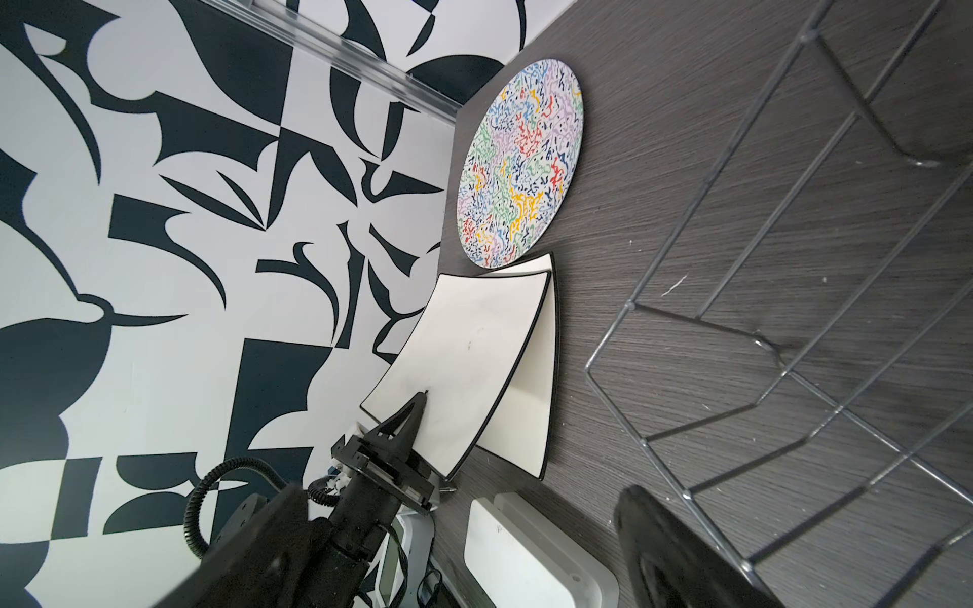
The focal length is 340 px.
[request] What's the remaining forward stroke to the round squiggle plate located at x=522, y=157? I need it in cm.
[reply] Estimated 42.3 centimeters.
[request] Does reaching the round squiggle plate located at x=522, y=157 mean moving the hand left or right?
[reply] Pretty sure it's right.
